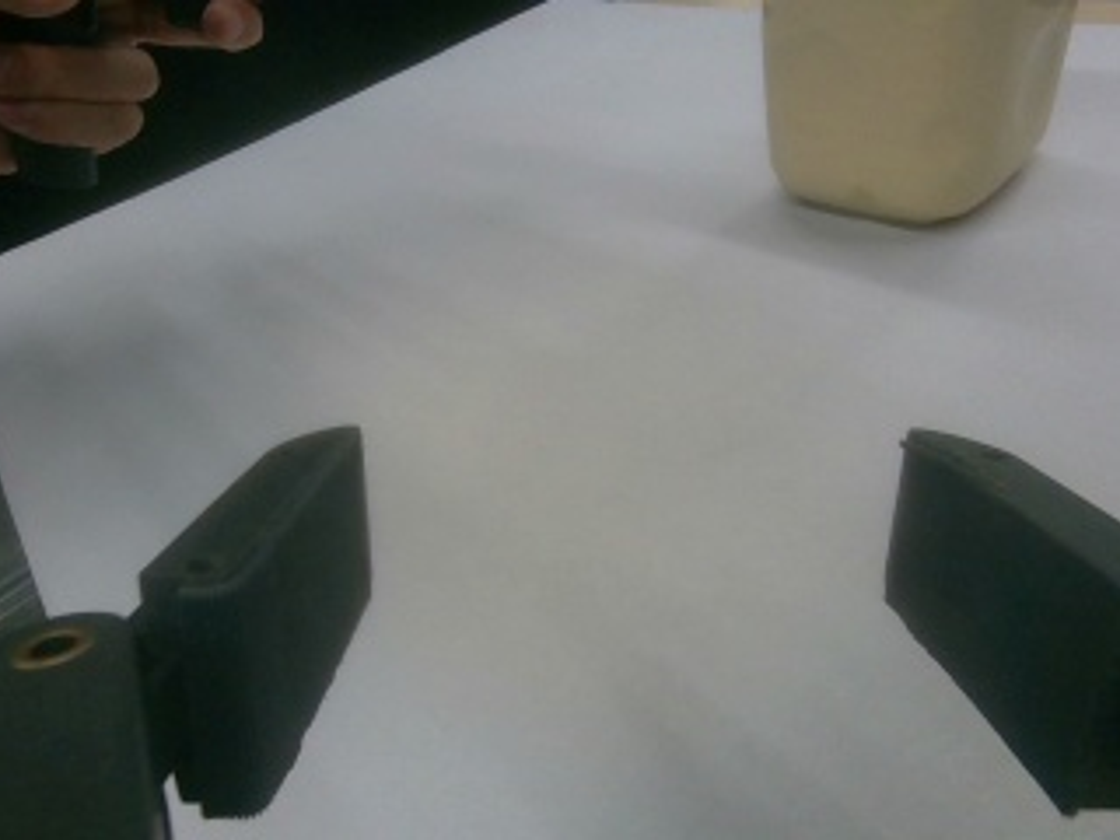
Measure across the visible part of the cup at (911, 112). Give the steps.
Actual span ≈ 9.6 cm
Edges: (768, 112), (1048, 112)
Span in the image = 1048 - 768 = 280 px
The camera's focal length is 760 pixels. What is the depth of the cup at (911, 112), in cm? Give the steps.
Distance from the camera = focal length · actual span / span in the image = 760 · 9.6 / 280 = 26.1 cm
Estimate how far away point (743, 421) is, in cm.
22.4
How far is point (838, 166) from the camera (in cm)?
27.5
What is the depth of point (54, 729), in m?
0.054
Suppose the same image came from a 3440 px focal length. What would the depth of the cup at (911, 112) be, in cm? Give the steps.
Distance from the camera = focal length · actual span / span in the image = 3440 · 9.6 / 280 = 117.9 cm
